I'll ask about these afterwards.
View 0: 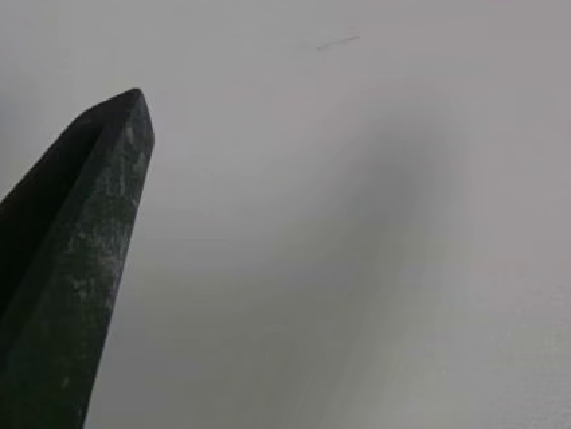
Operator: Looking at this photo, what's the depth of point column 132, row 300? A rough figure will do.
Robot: The picture puts point column 132, row 300 at a depth of 8 inches.
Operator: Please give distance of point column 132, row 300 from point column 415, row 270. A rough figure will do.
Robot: The distance from point column 132, row 300 to point column 415, row 270 is 3 inches.
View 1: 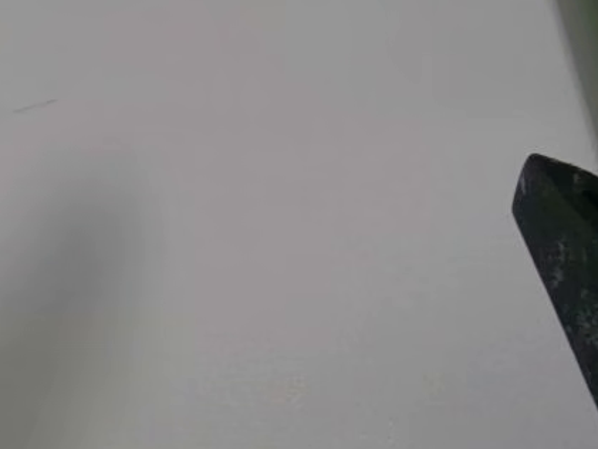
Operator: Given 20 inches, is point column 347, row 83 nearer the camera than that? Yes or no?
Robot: Yes.
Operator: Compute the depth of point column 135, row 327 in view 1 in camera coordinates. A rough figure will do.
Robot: The camera depth at point column 135, row 327 in view 1 is 8 inches.
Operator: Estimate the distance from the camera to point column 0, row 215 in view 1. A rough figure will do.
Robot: Point column 0, row 215 in view 1 sits 8 inches from the camera.
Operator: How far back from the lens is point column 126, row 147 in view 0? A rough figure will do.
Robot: Relative to the camera, point column 126, row 147 in view 0 sits at a depth of 5 inches.
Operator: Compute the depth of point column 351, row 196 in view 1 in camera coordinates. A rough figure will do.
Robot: The camera depth at point column 351, row 196 in view 1 is 9 inches.
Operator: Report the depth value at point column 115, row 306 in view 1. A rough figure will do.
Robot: From the lens, point column 115, row 306 in view 1 is about 8 inches away.
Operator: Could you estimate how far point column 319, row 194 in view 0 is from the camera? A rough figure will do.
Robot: The z-distance from the camera to point column 319, row 194 in view 0 is 8 inches.
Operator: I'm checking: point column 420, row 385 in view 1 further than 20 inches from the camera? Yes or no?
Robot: No.
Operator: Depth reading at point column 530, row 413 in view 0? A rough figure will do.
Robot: Point column 530, row 413 in view 0 is at a depth of 8 inches.
